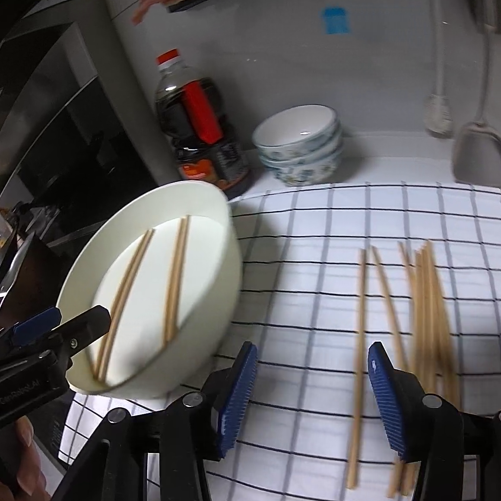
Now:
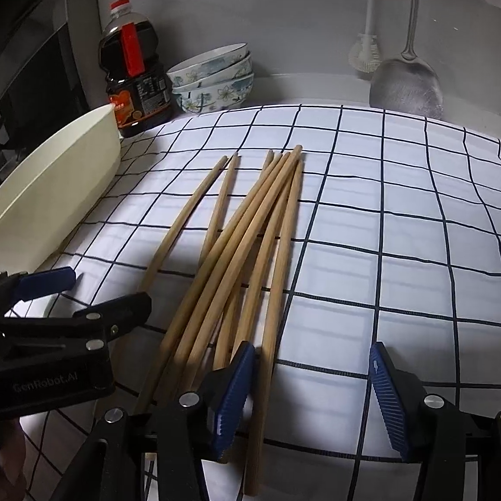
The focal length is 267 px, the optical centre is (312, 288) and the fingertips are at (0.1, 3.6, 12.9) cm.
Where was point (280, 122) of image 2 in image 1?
[394, 206]
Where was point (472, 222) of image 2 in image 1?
out of view
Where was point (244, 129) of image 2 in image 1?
[363, 213]
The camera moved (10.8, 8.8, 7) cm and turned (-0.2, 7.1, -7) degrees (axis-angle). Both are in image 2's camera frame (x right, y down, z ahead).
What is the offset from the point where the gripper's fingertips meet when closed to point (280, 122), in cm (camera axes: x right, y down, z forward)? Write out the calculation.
Same point in image 1: (394, 206)
Lens distortion: too large to triangulate
Depth by eye: about 24.6 cm
Right of the camera: about -3.4 cm
Down from the camera: about -17.9 cm
From the fingertips = (right, down, depth) - fingertips = (-3.4, -17.9, 24.6) - (0.1, 3.6, 12.9) = (-3.5, -21.5, 11.7) cm
Would the fingertips close on that exact spot? no
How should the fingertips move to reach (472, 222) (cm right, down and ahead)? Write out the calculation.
Same point in image 1: out of view, so can't triangulate
Depth by eye: about 17.6 cm
Right of the camera: about 12.5 cm
Down from the camera: about -5.2 cm
From the fingertips = (right, down, depth) - fingertips = (12.5, -5.2, 17.6) - (0.1, 3.6, 12.9) = (12.4, -8.8, 4.7) cm
Would the fingertips close on that exact spot? no
